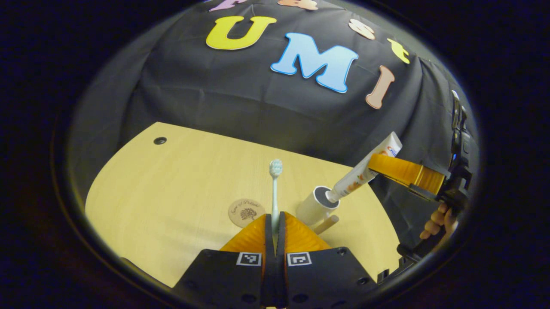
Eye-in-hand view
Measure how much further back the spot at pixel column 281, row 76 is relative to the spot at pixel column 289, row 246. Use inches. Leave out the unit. 19.1
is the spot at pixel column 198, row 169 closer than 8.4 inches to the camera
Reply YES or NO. NO
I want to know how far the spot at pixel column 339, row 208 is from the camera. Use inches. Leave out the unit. 17.4
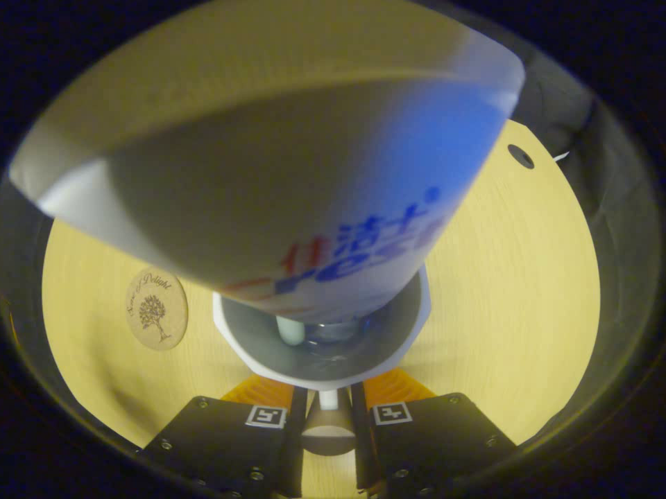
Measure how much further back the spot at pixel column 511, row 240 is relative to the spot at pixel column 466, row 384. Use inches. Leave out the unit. 1.6
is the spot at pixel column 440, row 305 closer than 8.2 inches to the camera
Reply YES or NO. YES
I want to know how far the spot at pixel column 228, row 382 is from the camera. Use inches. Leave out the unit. 5.5
